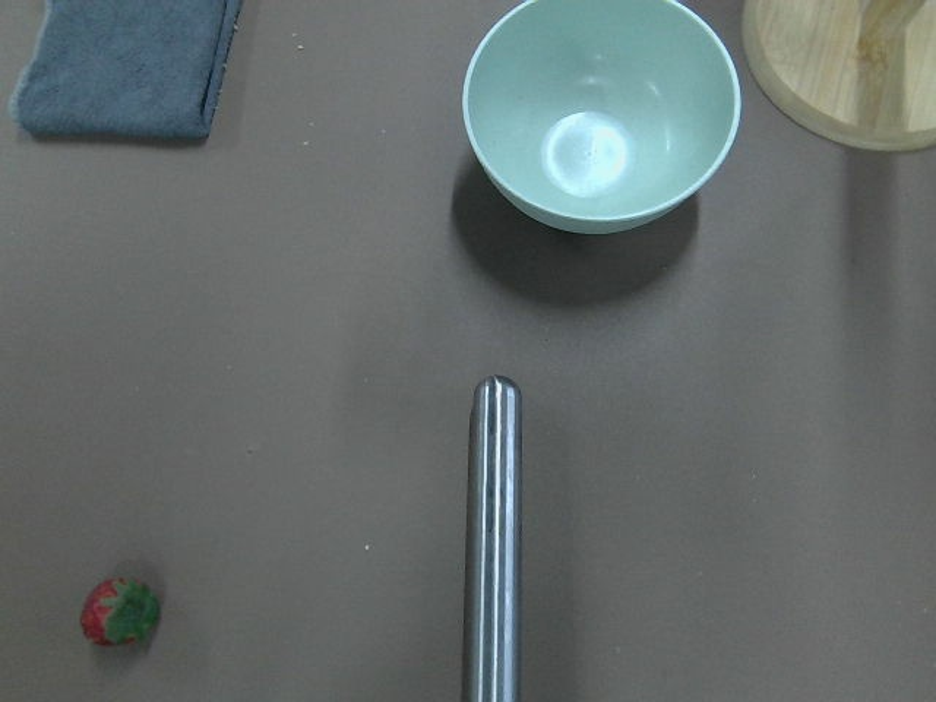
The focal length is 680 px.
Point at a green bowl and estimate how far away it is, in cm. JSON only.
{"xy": [603, 103], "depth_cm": 38.0}
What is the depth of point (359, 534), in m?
0.340
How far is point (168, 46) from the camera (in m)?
0.413
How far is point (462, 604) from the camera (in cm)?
32.7
